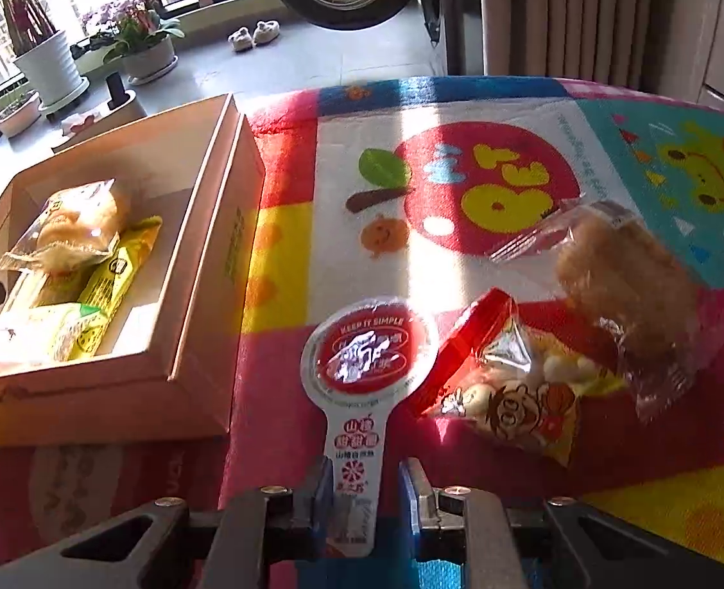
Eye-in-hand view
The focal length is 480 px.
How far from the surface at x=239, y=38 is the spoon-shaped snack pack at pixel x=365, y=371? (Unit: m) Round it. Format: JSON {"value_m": 2.25}
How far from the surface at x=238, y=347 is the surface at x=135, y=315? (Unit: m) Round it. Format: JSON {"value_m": 0.08}
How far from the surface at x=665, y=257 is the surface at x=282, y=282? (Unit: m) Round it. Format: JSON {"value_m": 0.20}
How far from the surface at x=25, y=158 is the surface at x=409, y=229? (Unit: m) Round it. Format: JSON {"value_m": 2.38}
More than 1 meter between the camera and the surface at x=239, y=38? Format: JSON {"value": true}
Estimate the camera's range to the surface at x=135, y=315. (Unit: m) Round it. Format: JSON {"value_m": 0.26}
